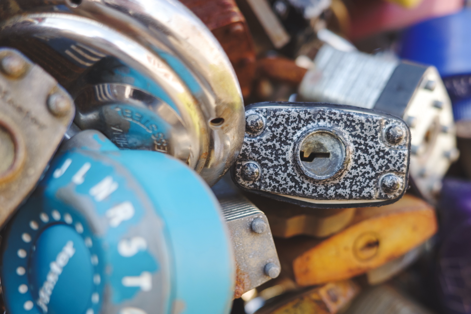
The padlock at [323, 154] lies at a distance from the orange rusted lock at [359, 243] of about 3 centimetres.
